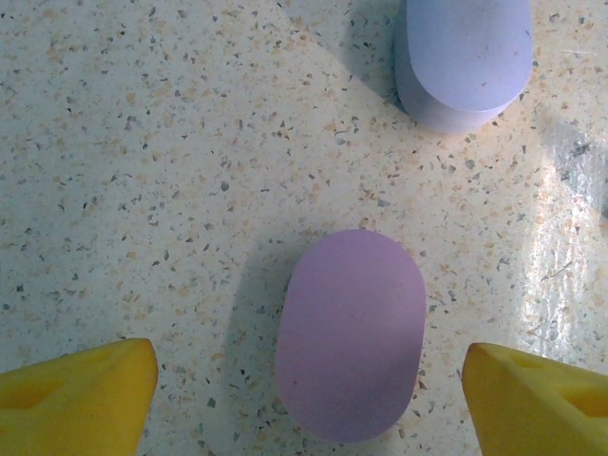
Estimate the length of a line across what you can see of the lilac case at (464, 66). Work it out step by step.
Actual size ≈ 4.2 cm
Opposite edges: (394, 66), (531, 66)
Size in pixels = 531 − 394 = 137 px
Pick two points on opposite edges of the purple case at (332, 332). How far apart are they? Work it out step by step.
Actual size ≈ 4.0 cm
Opposite edges: (279, 325), (422, 346)
Size in pixels = √((422 − 279)² + (346 − 325)²) = 145 px
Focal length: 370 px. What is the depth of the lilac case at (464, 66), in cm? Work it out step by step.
Distance = focal length × actual size ÷ size in pixels = 370 × 4.2 ÷ 137 = 11.3 cm
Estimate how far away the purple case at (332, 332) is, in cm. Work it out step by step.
Distance = focal length × actual size ÷ size in pixels = 370 × 4.0 ÷ 145 = 10.2 cm
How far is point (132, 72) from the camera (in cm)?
14.0
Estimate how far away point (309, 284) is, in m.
0.10
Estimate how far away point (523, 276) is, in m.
0.13
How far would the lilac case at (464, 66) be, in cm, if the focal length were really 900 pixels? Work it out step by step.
Distance = focal length × actual size ÷ size in pixels = 900 × 4.2 ÷ 137 = 27.6 cm
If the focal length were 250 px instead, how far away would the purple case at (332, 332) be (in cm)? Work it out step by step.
Distance = focal length × actual size ÷ size in pixels = 250 × 4.0 ÷ 145 = 6.9 cm
